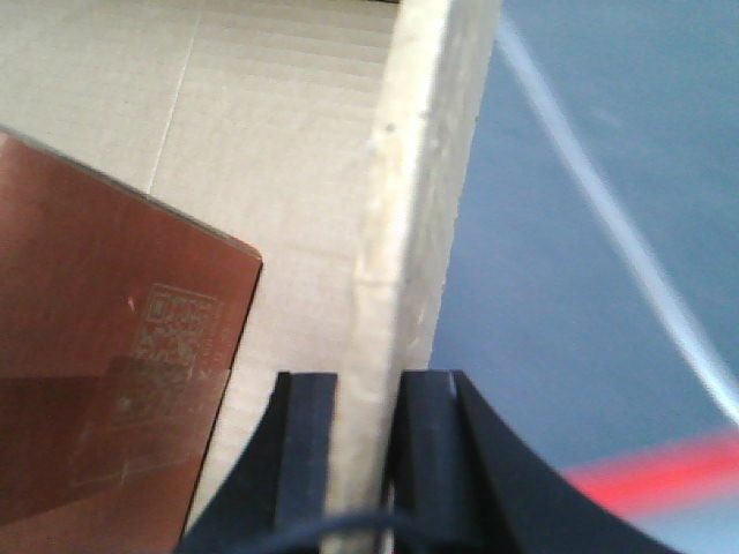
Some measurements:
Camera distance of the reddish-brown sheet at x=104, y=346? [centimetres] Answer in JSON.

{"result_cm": 15.3}

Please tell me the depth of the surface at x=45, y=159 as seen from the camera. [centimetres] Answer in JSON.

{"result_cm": 13.7}

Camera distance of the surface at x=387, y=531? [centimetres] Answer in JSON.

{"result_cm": 8.0}

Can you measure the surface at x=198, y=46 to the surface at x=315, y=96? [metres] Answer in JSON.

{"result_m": 0.073}

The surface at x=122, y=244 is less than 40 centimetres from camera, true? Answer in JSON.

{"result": true}

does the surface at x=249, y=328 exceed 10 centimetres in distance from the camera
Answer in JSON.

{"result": true}

